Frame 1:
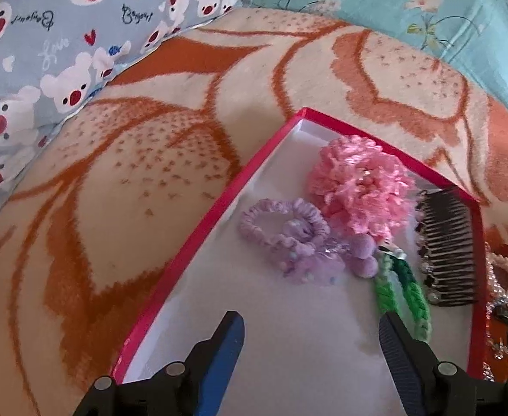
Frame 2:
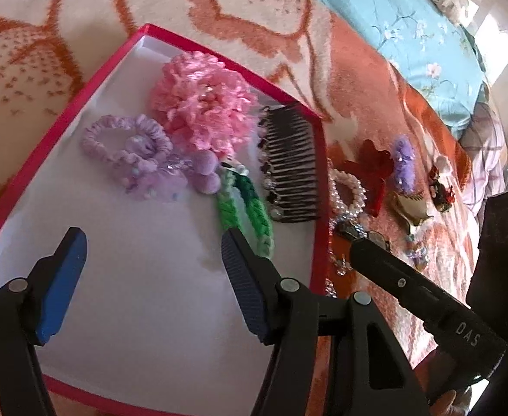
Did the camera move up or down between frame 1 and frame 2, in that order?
down

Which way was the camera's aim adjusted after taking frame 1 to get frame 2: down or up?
down

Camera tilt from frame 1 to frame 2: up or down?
down

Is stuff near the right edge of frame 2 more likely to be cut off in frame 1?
yes

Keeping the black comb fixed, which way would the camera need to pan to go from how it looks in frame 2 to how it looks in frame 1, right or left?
left

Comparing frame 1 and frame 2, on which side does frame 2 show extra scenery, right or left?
right

